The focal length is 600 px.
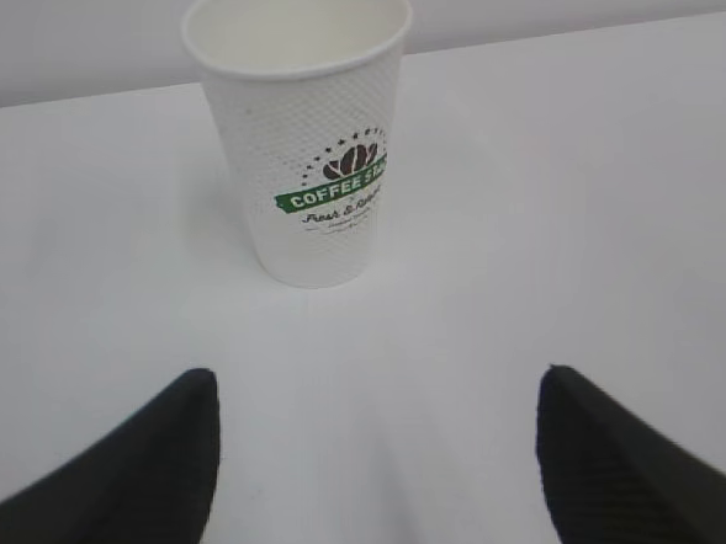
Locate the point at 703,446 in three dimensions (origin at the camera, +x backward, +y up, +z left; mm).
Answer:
(-230, -65, -127)

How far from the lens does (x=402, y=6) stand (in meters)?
0.231

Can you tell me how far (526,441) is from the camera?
233mm

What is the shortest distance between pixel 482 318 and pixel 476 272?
3.0 cm

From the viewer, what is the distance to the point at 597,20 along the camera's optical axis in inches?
20.60

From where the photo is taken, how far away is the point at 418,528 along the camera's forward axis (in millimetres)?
210

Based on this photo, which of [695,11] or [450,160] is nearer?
[450,160]

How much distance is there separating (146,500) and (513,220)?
27.2 centimetres

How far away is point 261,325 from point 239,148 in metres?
0.086

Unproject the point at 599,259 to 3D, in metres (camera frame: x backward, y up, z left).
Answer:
(-0.303, 0.007, -0.118)

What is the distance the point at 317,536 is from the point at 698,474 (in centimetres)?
15.6

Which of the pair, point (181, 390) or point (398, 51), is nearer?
point (181, 390)

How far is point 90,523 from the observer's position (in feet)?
0.233

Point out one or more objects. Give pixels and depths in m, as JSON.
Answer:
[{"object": "paper cup", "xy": [306, 161], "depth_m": 0.228}]

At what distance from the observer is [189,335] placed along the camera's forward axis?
0.889 feet

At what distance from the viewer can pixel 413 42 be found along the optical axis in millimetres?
488

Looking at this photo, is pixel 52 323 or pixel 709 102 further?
pixel 709 102

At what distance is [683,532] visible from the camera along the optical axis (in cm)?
7.0
